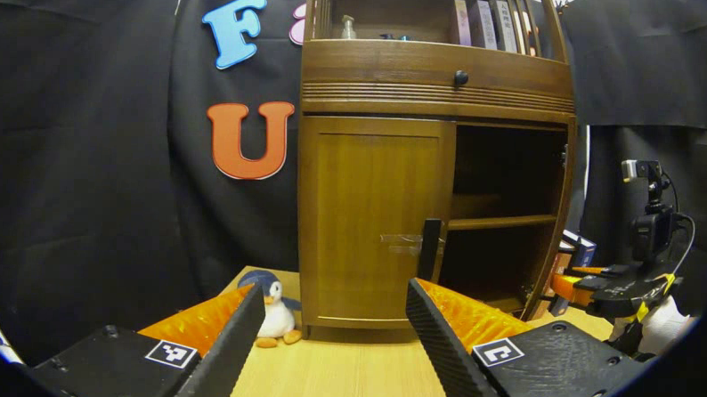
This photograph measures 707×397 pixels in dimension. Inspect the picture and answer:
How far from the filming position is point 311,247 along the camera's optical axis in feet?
1.665

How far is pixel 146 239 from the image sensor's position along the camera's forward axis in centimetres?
75.5

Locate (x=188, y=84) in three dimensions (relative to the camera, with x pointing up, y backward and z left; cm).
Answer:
(43.8, -80.0, 58.2)

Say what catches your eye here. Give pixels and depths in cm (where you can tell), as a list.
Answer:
- penguin toy (271, 309)
- inner shelf (500, 222): 49.4 cm
- shoe cabinet (433, 77): 42.3 cm

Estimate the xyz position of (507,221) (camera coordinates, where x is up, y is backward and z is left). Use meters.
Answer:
(-0.059, -0.497, -0.300)

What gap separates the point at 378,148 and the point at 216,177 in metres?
0.691

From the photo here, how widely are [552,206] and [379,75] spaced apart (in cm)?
46.4

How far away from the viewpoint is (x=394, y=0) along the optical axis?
0.653m

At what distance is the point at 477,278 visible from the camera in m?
0.763

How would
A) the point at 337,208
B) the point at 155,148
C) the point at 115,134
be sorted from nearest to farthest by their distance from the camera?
the point at 337,208 < the point at 115,134 < the point at 155,148

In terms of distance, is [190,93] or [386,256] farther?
[190,93]

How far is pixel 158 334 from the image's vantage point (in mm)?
81

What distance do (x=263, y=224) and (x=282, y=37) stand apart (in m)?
0.745

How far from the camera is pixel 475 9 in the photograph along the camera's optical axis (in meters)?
0.537

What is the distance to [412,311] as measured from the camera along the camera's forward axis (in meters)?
0.145

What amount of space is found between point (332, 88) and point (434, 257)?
374 mm

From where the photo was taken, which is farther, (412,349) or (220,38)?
(220,38)

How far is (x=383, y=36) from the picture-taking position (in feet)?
2.215
